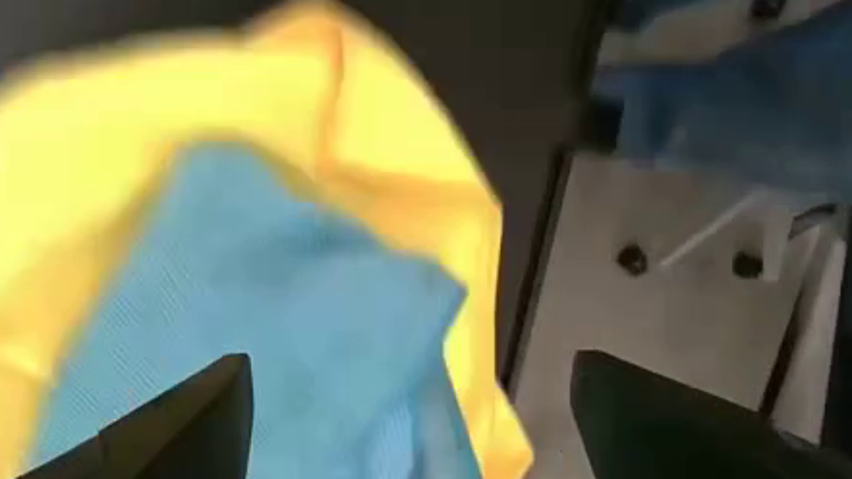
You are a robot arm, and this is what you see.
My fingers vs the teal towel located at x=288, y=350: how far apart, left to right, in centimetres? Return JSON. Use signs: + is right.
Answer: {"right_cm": -3.1}
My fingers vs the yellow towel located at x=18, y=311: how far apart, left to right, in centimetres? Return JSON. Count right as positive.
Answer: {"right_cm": -12.1}
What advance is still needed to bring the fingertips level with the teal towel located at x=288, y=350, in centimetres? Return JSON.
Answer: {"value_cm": 9.0}
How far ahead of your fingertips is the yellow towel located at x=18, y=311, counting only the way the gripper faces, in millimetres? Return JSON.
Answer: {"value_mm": 94}
